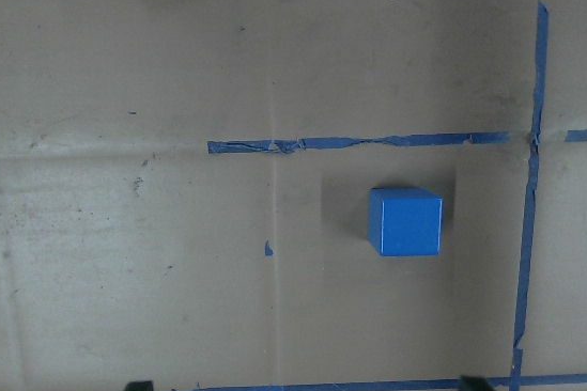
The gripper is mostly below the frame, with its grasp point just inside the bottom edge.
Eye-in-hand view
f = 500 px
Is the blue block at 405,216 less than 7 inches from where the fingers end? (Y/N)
N.
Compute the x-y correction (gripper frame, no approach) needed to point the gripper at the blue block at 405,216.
Right: 3.9 inches / up: 1.1 inches.
